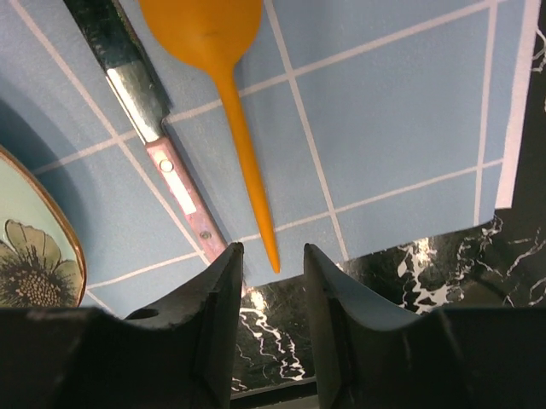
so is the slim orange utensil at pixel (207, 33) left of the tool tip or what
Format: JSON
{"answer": true}
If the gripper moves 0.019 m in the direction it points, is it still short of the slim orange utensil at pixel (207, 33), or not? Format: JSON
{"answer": true}
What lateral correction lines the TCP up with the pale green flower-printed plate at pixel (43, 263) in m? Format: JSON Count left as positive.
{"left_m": 0.125}
